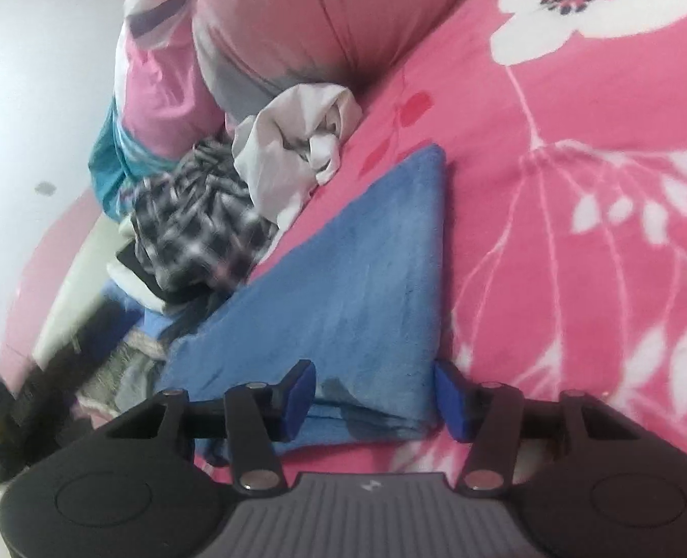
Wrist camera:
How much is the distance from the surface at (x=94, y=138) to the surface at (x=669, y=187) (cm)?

Roughly 162.4cm.

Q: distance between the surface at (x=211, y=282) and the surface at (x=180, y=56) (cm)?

That's roughly 36.1cm.

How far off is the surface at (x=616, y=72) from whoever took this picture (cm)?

It's roughly 13.3cm from the lens.

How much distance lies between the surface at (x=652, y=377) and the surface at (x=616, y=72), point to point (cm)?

Looks like 15.3cm.

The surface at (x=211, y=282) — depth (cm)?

I'd estimate 54.3cm.

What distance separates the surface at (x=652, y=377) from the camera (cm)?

7.6cm, roughly.

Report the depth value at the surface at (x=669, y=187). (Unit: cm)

Its depth is about 9.1cm.

